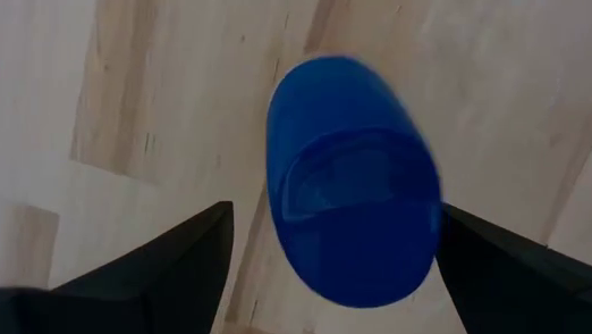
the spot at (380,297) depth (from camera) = 0.087 meters
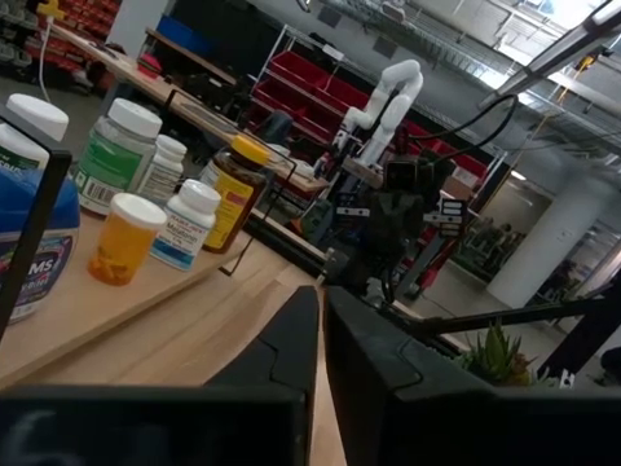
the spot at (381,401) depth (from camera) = 0.066 meters
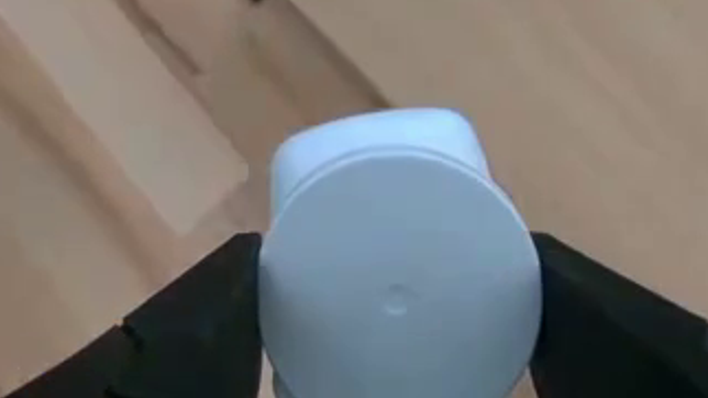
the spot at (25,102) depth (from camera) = 0.314 meters
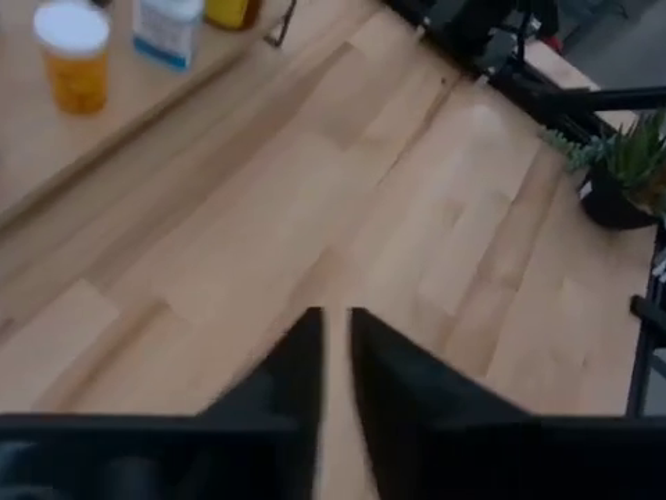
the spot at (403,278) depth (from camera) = 0.436 meters
